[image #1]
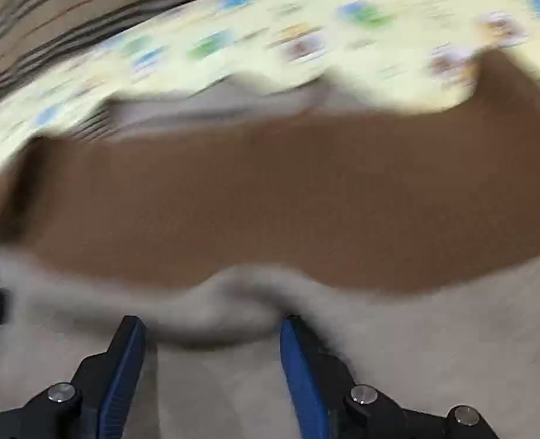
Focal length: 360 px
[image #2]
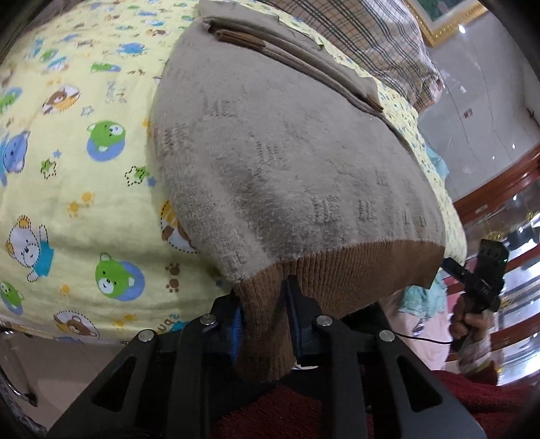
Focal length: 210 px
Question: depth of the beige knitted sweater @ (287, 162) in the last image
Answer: 0.133 metres

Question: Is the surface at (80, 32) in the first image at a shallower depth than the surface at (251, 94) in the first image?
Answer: nope

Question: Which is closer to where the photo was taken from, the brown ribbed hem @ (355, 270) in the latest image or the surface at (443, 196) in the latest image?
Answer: the brown ribbed hem @ (355, 270) in the latest image

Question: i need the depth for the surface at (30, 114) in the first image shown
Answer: 0.310 metres

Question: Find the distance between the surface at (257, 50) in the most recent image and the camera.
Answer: 0.212 metres

